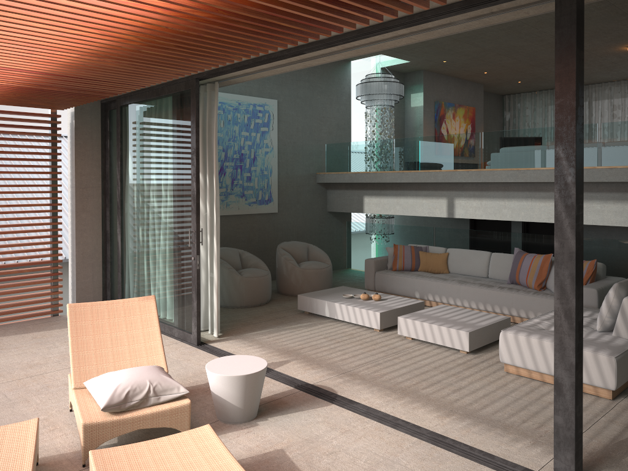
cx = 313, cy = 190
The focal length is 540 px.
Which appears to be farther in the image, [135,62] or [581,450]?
[135,62]

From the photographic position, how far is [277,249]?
8.79 meters

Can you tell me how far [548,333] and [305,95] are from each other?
6.71 m

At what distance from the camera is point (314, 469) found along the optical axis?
3.39m

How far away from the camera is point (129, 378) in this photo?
375cm

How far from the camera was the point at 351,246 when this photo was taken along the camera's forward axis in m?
11.0

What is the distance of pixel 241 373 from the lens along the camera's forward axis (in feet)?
13.1

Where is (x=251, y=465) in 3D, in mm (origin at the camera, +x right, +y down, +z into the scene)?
(-395, 1748, 3443)

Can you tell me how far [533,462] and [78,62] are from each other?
444 centimetres

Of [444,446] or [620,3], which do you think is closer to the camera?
[444,446]

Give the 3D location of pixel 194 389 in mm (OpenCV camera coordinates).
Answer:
(-1035, 1733, 4702)

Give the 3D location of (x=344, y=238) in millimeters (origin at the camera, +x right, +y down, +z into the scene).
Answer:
(639, 995, 11180)

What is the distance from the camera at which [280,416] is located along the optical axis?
13.7 ft

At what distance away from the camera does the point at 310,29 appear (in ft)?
11.5

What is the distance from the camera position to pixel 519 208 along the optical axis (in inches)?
313

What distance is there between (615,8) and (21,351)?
8.96 m

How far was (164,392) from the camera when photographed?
373 cm

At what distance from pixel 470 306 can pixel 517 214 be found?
1684 millimetres

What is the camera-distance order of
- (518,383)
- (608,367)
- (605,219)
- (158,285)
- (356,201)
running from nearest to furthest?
1. (608,367)
2. (518,383)
3. (158,285)
4. (605,219)
5. (356,201)

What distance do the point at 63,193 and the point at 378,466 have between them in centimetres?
1109

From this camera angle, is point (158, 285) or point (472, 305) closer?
point (158, 285)

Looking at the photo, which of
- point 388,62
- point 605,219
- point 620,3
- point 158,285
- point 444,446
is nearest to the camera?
point 444,446

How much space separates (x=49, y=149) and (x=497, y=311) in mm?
6290
